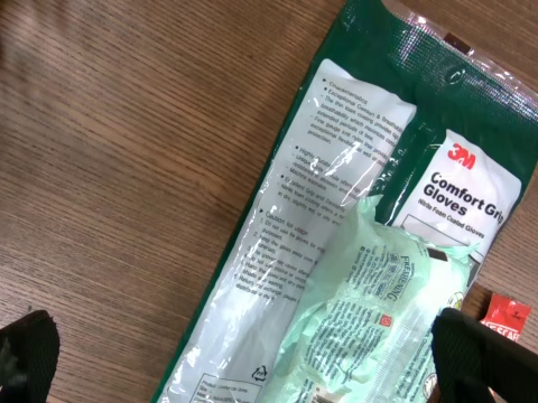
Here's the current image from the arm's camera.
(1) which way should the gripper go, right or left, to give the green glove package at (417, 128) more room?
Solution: left
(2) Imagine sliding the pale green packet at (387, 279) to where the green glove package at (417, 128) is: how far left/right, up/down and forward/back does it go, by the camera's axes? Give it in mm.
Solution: 26 millimeters right, 69 millimeters up and 29 millimeters forward
